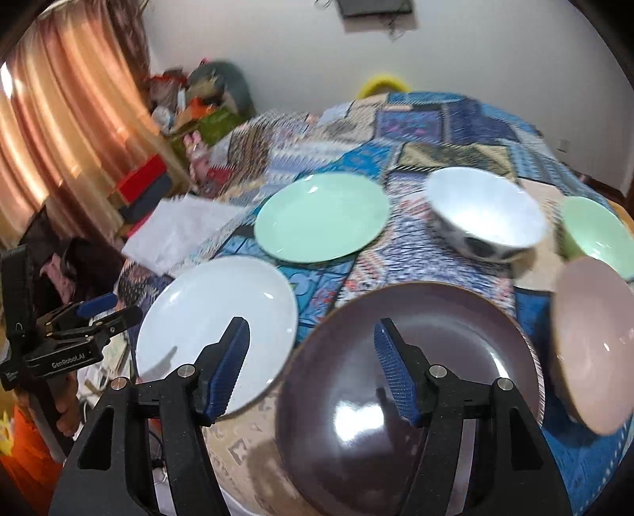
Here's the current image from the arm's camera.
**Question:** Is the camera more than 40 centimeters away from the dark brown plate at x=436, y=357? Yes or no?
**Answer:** No.

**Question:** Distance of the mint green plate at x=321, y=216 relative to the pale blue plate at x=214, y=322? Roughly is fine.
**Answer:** ~19 centimeters.

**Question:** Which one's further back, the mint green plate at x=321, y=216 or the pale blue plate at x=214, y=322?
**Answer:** The mint green plate.

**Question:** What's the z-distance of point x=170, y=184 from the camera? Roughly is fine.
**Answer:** ~94 centimeters.

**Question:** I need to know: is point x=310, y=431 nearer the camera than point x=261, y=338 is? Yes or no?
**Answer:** Yes.

